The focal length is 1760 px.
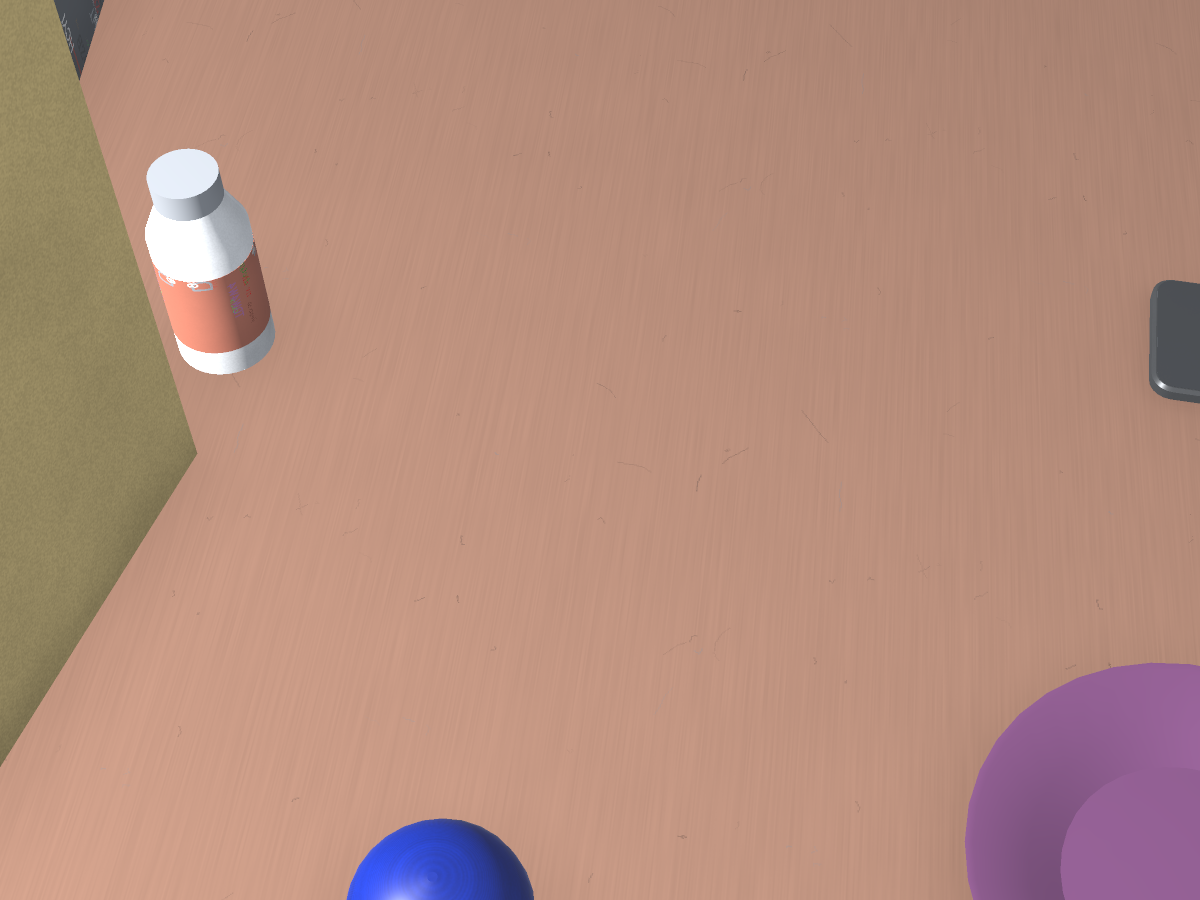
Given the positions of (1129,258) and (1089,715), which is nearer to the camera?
(1089,715)

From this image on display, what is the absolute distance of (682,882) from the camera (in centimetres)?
65.7

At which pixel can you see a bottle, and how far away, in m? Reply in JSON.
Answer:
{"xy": [207, 265], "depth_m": 0.750}

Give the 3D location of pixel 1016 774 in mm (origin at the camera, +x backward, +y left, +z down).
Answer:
(-666, -158, 123)

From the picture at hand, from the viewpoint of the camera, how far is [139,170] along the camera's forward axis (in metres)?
0.888

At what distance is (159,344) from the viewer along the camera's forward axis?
0.718 metres

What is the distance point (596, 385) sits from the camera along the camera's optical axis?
0.801m

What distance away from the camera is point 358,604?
2.401ft

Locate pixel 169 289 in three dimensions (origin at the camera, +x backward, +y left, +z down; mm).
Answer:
(-767, 188, -70)

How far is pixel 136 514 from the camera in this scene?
740 millimetres

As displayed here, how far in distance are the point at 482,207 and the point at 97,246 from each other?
258 mm

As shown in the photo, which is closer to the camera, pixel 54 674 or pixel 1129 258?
pixel 54 674

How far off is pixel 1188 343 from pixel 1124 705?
0.657 feet

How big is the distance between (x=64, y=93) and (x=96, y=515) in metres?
0.182

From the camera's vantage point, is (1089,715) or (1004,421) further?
(1004,421)

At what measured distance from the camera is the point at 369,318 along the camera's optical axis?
82.7cm

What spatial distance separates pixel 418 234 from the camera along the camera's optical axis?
859 mm

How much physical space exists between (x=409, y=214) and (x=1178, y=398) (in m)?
0.374
